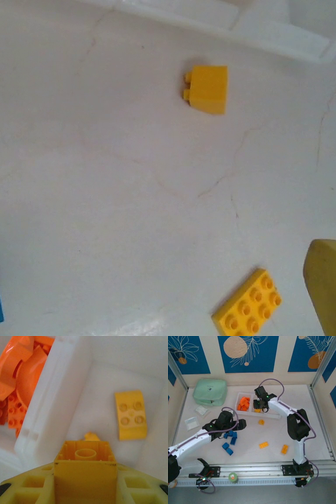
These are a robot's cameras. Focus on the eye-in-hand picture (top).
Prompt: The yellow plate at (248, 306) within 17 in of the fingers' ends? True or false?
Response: True.

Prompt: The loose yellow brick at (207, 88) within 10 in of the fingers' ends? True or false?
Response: True.

